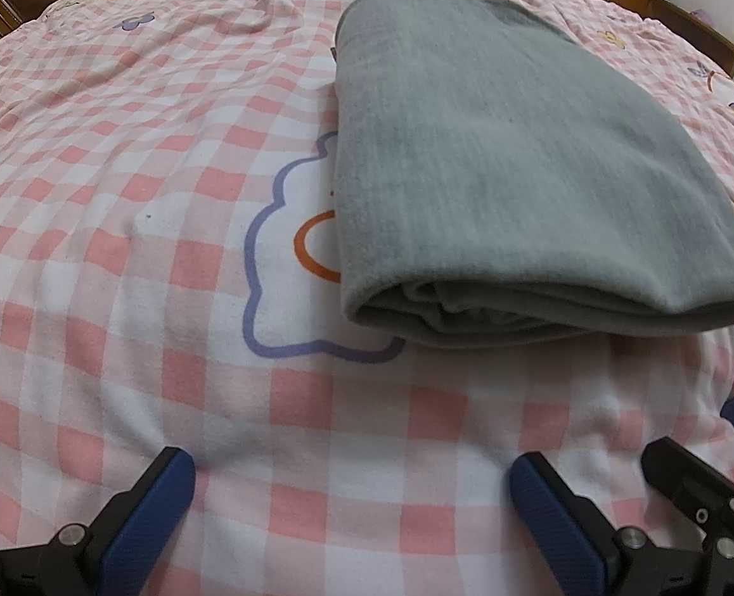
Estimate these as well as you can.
Given 40 mm, is the spot at pixel column 677, row 238 nearer the camera than that?
no
What's the distance from my viewpoint to the spot at pixel column 336, row 279, in mm? Use a full sentence.
The spot at pixel column 336, row 279 has a depth from the camera of 110 mm.
How far does the spot at pixel column 560, row 139 lie from the point of view of this shot, in mm? Use a full sentence.
Looking through the camera, the spot at pixel column 560, row 139 is about 119 mm away.
Tell me how far into the scene the spot at pixel column 527, row 551 sits, measured from the camera. Answer in mm. Use a full sentence.
The z-distance from the camera to the spot at pixel column 527, row 551 is 87 mm.
